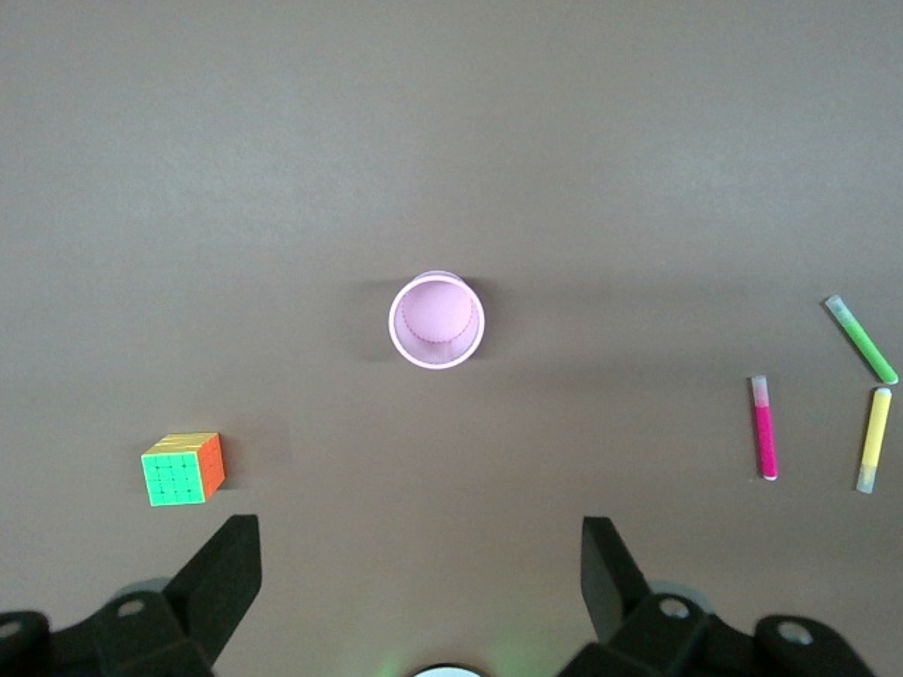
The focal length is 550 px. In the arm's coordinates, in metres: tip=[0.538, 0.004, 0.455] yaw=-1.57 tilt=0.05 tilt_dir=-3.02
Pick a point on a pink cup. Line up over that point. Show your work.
Pink cup: at (436, 320)
Where the gripper would land: (443, 349)
Offset right in the picture: about -0.008 m
Offset up in the picture: about 0.027 m
Picture right, in the arm's axes = (cos(yaw), sin(yaw)) = (cos(-1.57), sin(-1.57)) = (0.001, -1.000)
Picture up, in the arm's axes = (-sin(yaw), cos(yaw)) = (1.000, 0.001)
Move = offset right * picture right + offset up * picture up = -0.008 * (0.001, -1.000) + 0.027 * (1.000, 0.001) = (0.027, 0.008) m
Target = tip + move = (0.538, 0.004) + (0.027, 0.008) = (0.565, 0.012) m
Distance to move = sqrt(0.027^2 + 0.008^2) = 0.028 m
Already lined up (within 0.02 m)? 0.028 >= 0.02, so no
